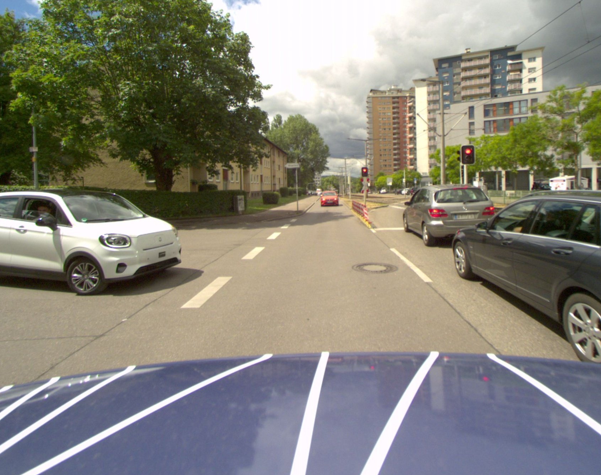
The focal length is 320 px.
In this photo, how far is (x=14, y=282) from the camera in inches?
214

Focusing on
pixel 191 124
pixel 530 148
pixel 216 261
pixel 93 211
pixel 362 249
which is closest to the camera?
pixel 93 211

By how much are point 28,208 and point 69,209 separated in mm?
788

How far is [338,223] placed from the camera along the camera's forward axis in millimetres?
15026

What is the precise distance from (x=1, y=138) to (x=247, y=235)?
51.2 feet

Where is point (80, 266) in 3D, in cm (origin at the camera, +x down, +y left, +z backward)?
(37, 308, -497)

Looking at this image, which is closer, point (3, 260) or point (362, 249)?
point (3, 260)

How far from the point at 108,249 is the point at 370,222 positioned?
11.5m

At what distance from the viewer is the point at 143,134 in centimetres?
1624

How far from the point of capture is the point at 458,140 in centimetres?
5373

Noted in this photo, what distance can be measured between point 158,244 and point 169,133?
32.8ft

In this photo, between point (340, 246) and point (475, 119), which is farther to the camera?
point (475, 119)

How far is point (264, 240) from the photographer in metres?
10.8

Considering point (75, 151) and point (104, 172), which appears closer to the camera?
point (75, 151)

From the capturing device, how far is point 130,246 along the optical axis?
17.1 feet

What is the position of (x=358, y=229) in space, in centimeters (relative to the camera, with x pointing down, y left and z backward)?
(-35, -232, -1264)

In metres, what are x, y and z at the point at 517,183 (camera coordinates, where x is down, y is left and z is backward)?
(-9.22, -37.51, -52.18)

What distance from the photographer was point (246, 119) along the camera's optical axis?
16994 mm

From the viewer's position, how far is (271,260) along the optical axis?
25.8 ft

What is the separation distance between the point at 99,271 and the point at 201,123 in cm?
1200

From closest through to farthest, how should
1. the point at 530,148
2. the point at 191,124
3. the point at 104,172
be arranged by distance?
the point at 191,124 → the point at 530,148 → the point at 104,172

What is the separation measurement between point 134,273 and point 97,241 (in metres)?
0.70

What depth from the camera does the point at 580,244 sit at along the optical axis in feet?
9.19
